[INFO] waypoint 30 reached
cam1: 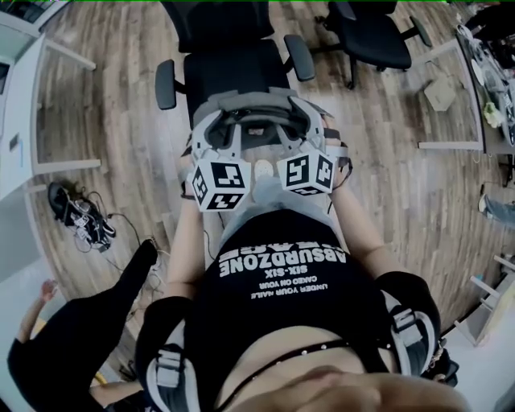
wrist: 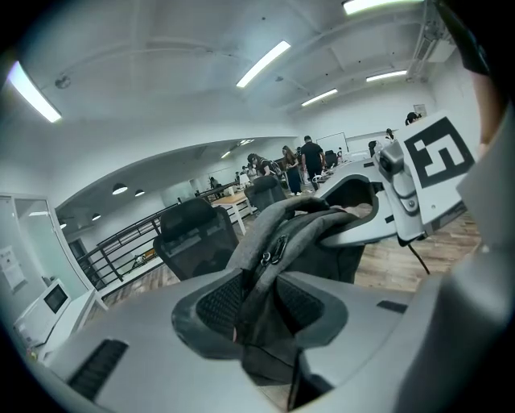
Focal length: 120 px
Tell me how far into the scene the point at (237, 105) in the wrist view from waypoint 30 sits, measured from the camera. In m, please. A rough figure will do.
2.9 meters

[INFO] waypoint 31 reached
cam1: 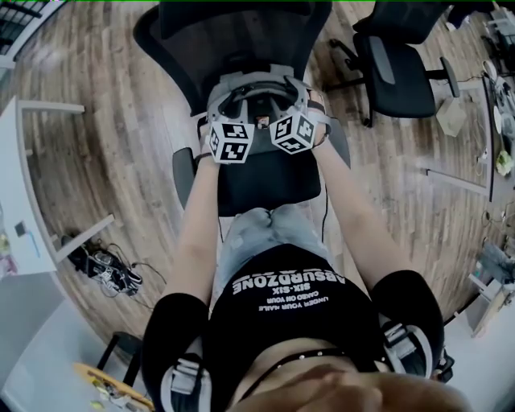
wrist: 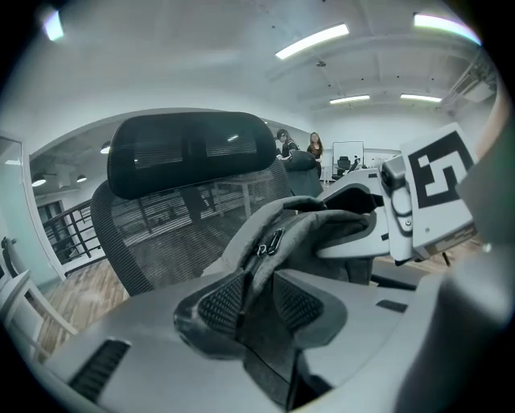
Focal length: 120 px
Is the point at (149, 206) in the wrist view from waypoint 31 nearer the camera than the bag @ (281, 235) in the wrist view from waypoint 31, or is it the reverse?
the bag @ (281, 235) in the wrist view from waypoint 31

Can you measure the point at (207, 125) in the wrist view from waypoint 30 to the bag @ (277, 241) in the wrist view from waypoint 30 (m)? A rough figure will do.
3.3 meters

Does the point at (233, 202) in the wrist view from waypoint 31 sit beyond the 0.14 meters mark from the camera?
yes

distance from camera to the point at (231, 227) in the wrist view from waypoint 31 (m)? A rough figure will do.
0.3 meters

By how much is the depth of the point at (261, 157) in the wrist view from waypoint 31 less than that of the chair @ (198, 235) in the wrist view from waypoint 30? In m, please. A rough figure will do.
0.4 meters

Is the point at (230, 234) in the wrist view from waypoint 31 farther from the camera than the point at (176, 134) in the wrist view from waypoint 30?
no

